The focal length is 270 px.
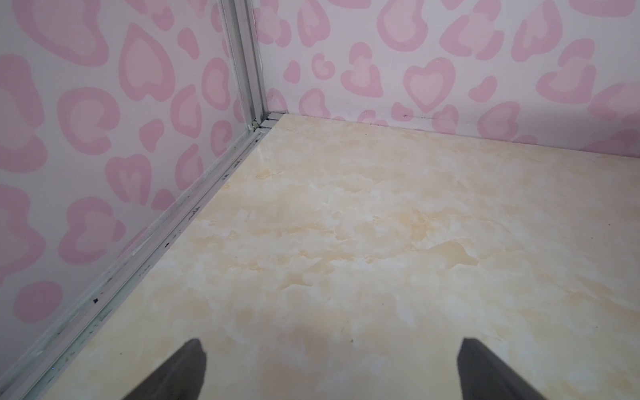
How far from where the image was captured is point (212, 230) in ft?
0.92

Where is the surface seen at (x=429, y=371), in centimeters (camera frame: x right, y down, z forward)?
(7.4, 10.9, 17.8)

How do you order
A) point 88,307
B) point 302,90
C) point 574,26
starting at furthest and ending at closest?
point 302,90, point 574,26, point 88,307

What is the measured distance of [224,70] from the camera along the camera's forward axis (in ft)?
1.41

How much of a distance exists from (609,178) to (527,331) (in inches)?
10.24

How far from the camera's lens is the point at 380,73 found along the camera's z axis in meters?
0.41

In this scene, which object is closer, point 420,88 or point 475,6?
point 475,6

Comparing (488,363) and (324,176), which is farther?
(324,176)

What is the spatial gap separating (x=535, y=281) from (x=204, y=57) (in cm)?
46.0

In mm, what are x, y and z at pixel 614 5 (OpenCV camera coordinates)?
(340, -209, 295)

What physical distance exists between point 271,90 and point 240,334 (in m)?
0.40

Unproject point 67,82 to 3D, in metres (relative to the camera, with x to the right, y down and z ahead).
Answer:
(-0.222, -0.097, 0.245)

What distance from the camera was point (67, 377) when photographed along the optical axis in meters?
0.19

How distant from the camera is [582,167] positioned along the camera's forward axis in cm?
33.0

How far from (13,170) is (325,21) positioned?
380 millimetres

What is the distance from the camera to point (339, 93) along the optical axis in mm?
454

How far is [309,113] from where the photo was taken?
493 mm

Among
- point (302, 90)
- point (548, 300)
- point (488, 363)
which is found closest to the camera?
point (488, 363)

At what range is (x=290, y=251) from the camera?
256 millimetres

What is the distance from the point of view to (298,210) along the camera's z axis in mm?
296

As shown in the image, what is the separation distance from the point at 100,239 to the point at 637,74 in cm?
65.9

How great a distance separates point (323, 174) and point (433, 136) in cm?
18.5

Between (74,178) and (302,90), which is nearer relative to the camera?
(74,178)
